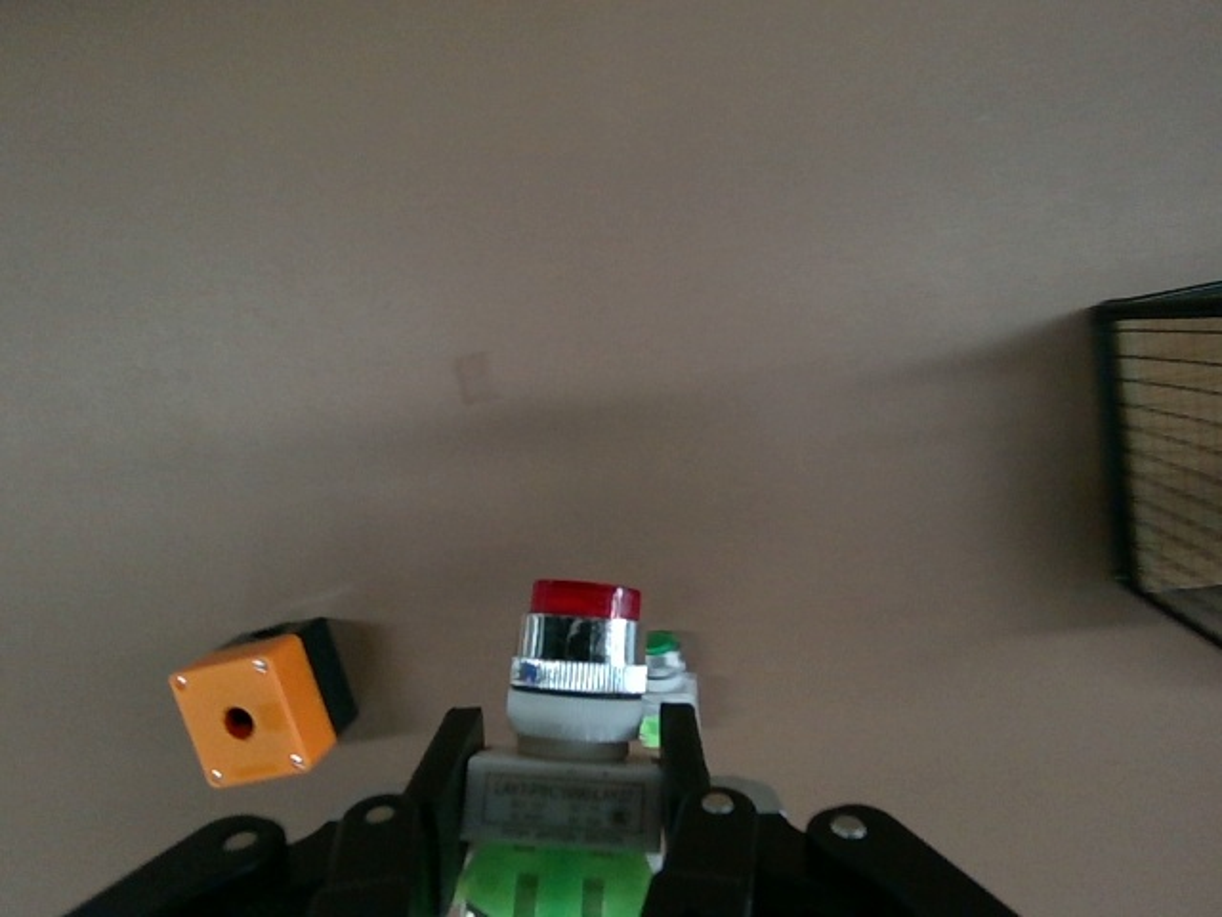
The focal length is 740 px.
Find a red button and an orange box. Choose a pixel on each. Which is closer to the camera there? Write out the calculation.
Red button: at (577, 673), depth ≈ 14.6 cm
Orange box: at (254, 702), depth ≈ 43.8 cm
Comparison: 14.6 < 43.8
Closer: red button
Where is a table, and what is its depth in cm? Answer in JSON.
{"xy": [611, 289], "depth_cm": 42.2}
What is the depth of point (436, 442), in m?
0.456
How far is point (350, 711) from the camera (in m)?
0.495
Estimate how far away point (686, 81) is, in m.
0.395
